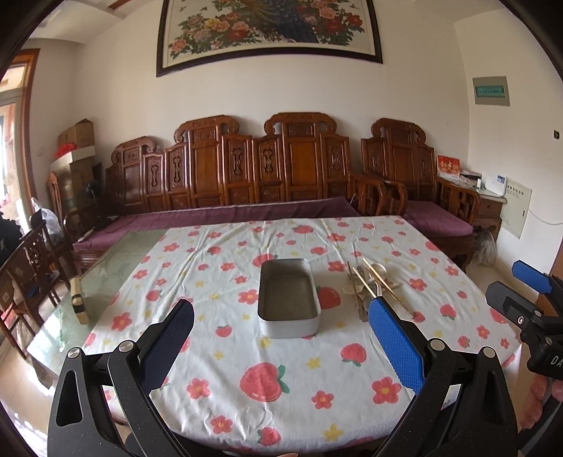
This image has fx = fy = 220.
When you look at this photo, can you tell me which of the two, the spot at pixel (x=142, y=83) or the spot at pixel (x=409, y=371), is positioned farther away from the camera that took it? Tell me briefly.
Answer: The spot at pixel (x=142, y=83) is more distant.
Is the spot at pixel (x=178, y=268) further back in the scene than the spot at pixel (x=111, y=157)? Return a boolean.
Answer: false
please estimate depth for the spot at pixel (x=120, y=296)
Tell me briefly.
Answer: Approximately 19.4 in.
From the camera, how far is the spot at pixel (x=144, y=251)? Tell me briefly.
Answer: Looks like 28.7 in.
Judge whether the spot at pixel (x=345, y=192) lies more than 30 in away from the camera. Return a boolean.
Answer: true
Tell me how far it is between the spot at pixel (x=144, y=251) and the spot at pixel (x=409, y=371). Tell me briefly.
Answer: Around 35.0 in.
How much is the distance from the spot at pixel (x=111, y=157) to the spot at pixel (x=178, y=268)? Tell me briefly.
Answer: They're about 64.9 in apart.
